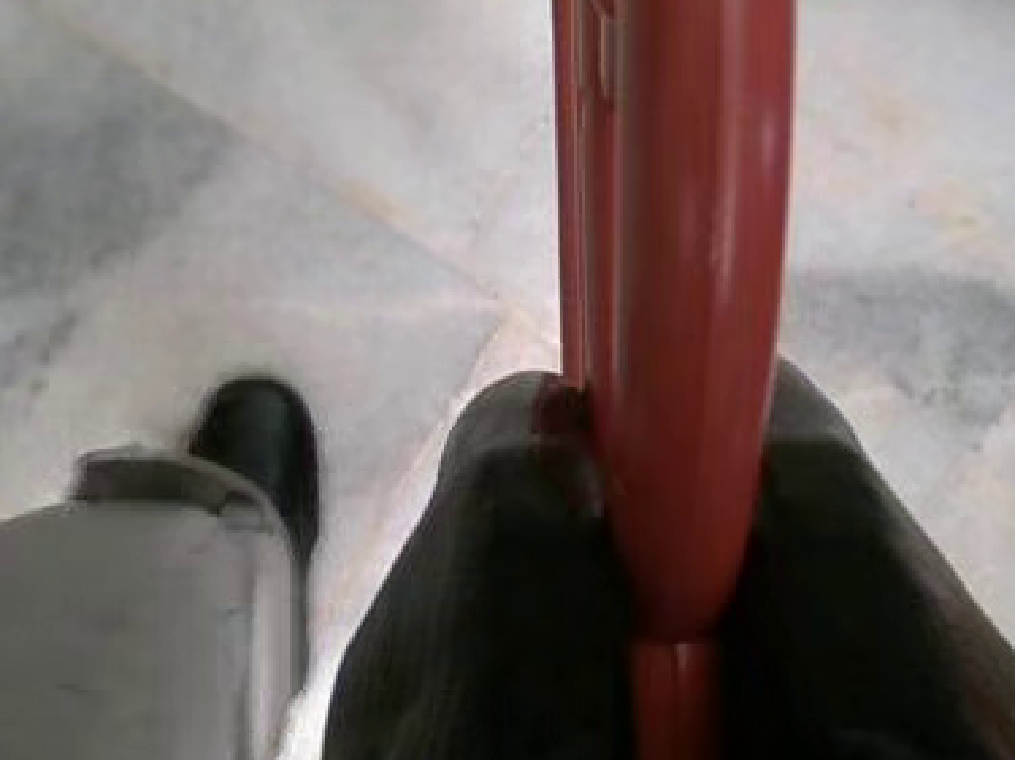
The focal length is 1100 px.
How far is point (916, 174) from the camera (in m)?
0.64
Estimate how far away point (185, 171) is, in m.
0.60
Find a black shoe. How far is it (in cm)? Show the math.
Location: (255, 425)
Edge pixels: (214, 393), (318, 500)
Apparent size = sqrt((318 - 214)^2 + (500 - 393)^2) = 149 px
Physical size: about 8.4 cm
Depth = focal length * physical size / apparent size = 1100 * 8.4 / 149 = 62.0 cm
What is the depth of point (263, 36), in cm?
59.9
